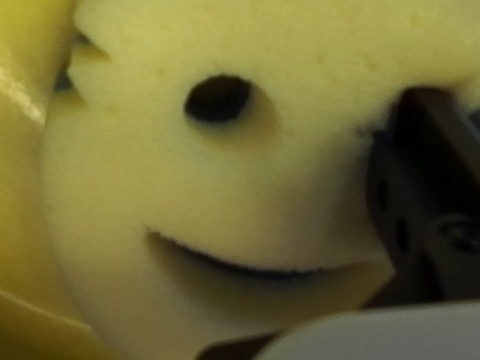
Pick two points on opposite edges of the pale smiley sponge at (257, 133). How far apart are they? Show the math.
True span ≈ 6.8 cm
Opposite edges: (74, 16), (363, 201)
Apparent span = √((363 - 74)² + (201 - 16)²) = 343 px
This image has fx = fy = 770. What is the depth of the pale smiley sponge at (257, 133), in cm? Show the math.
Depth = focal length · true span / apparent span = 770 · 6.8 / 343 = 15.3 cm
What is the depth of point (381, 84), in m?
0.145
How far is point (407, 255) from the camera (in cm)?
13.0
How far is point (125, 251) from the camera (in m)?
0.163
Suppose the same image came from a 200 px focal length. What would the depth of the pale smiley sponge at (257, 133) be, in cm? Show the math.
Depth = focal length · true span / apparent span = 200 · 6.8 / 343 = 4.0 cm
